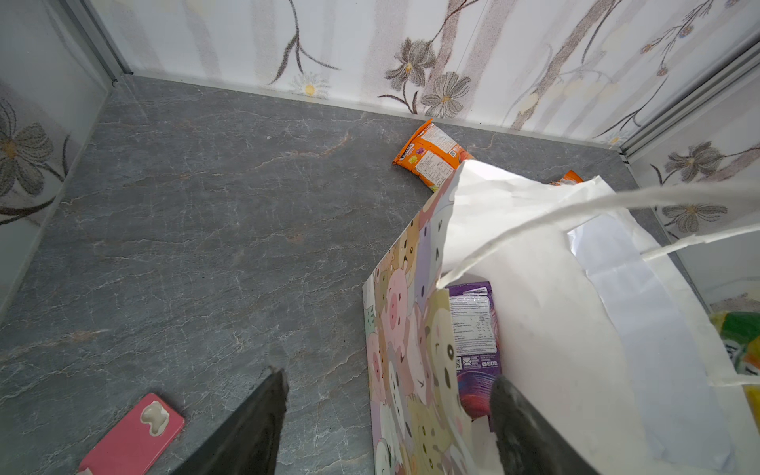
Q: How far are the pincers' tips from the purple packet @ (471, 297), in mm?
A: 248 mm.
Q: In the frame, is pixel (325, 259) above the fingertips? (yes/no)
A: Yes.
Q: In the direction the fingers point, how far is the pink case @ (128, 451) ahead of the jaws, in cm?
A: 8.1 cm.
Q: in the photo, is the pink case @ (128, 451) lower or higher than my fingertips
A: Lower.
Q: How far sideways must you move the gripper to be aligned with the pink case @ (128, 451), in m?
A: 0.246 m to the left.
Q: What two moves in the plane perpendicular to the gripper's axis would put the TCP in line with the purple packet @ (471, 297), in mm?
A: 102 mm to the right, 119 mm down.
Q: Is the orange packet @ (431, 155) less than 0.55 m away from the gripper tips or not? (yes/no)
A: Yes.
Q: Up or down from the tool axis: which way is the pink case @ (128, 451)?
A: Down.
